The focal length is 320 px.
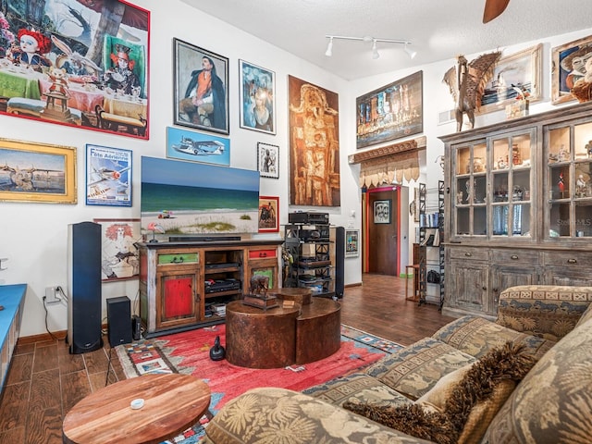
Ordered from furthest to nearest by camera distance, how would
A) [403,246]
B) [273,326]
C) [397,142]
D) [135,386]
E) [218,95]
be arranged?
1. [403,246]
2. [397,142]
3. [218,95]
4. [273,326]
5. [135,386]

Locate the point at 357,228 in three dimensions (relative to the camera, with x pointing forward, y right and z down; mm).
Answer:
(5945, 1160, 131)

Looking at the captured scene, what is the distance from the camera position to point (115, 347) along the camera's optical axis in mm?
2906

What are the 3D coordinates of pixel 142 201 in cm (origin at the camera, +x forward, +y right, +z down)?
(340, -165, -22)

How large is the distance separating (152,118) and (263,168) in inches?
63.3

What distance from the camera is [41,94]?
3072 millimetres

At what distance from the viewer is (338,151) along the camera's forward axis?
5684 mm

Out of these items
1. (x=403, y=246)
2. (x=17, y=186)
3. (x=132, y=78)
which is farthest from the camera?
(x=403, y=246)

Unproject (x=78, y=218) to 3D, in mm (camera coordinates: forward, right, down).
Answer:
(3250, -2245, -33)

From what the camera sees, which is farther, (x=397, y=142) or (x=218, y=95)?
(x=397, y=142)

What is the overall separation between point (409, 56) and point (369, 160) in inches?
66.3

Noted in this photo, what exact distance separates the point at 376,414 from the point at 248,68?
15.5 ft

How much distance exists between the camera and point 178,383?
1381 mm

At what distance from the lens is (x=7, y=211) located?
2.91 meters

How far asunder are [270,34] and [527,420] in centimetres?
509

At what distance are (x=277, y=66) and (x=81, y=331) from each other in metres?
4.30

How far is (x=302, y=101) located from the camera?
205 inches

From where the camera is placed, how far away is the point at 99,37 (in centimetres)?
340

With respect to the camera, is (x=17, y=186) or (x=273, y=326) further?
(x=17, y=186)

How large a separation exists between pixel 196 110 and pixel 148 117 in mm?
619

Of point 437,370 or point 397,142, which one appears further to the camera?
point 397,142

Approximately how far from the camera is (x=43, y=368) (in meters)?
2.48

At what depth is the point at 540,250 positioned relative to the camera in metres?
3.21
